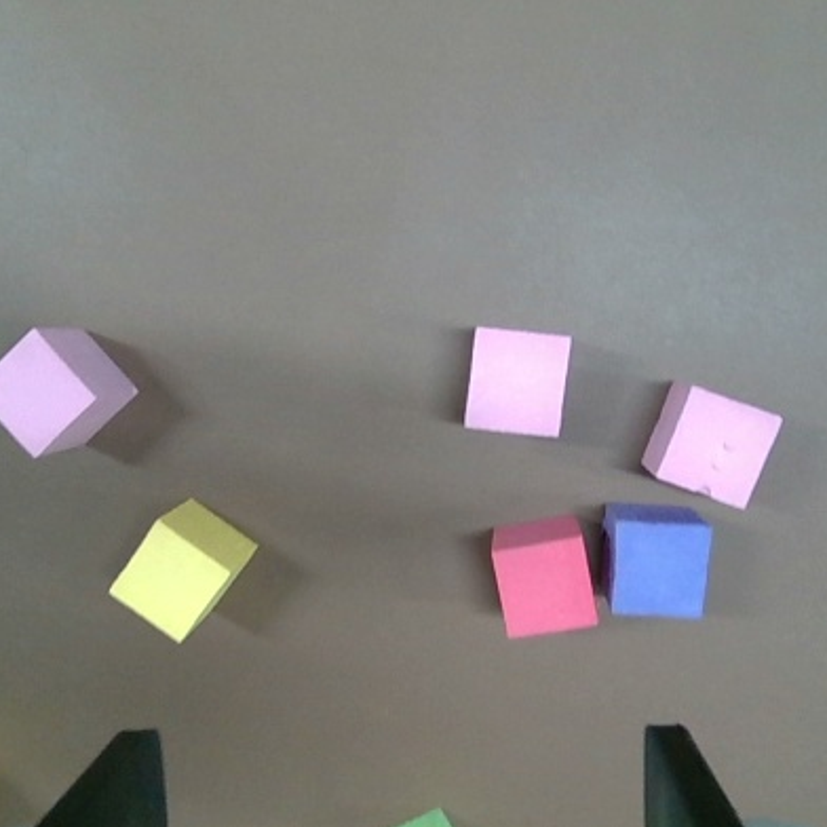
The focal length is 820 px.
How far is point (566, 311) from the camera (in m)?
0.553
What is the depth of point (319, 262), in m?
0.558
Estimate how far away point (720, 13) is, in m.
0.518
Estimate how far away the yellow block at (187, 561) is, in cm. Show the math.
True span ≈ 8.2 cm
Opposite edges: (146, 620), (218, 518)
Apparent span = √((218 - 146)² + (620 - 518)²) = 125 px
Distance = focal length · true span / apparent span = 820 · 8.2 / 125 = 53.8 cm
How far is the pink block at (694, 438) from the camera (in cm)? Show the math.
True span ≈ 6.9 cm
Opposite edges: (657, 424), (762, 464)
Apparent span = √((762 - 657)² + (464 - 424)²) = 112 px
Distance = focal length · true span / apparent span = 820 · 6.9 / 112 = 50.5 cm
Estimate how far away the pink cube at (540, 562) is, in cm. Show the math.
True span ≈ 7.4 cm
Opposite edges: (534, 521), (552, 631)
Apparent span = √((552 - 534)² + (631 - 521)²) = 111 px
Distance = focal length · true span / apparent span = 820 · 7.4 / 111 = 54.7 cm
